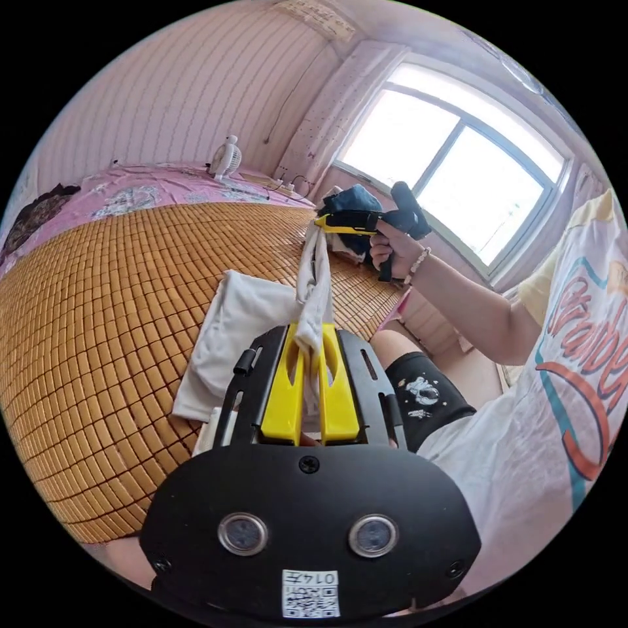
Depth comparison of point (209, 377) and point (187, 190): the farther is point (187, 190).
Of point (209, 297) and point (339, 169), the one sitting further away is point (339, 169).
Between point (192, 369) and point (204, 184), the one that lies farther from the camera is point (204, 184).
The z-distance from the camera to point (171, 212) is 0.439 m.
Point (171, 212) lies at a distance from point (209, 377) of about 0.593 m.
